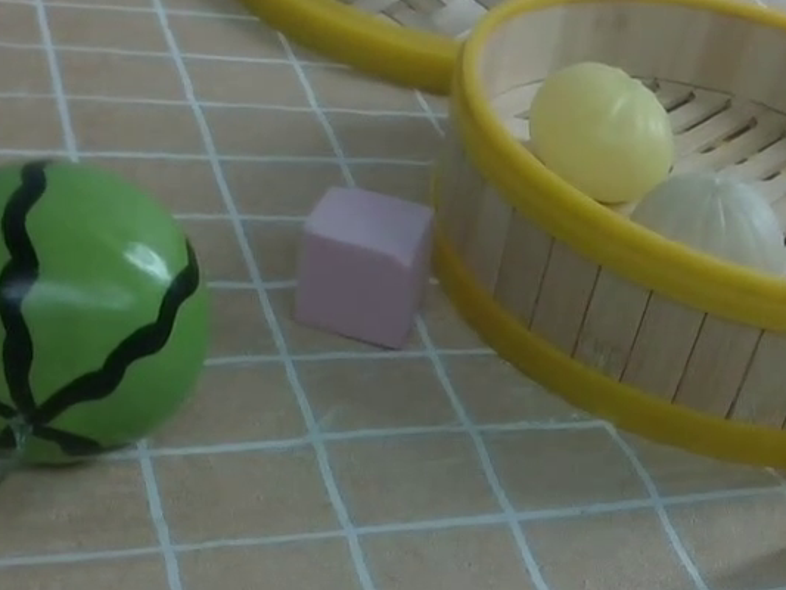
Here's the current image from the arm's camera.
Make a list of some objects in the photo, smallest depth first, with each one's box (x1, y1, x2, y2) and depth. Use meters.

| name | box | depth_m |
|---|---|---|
| purple cube | [295, 186, 434, 348] | 0.413 |
| pale yellow ball | [528, 62, 675, 204] | 0.460 |

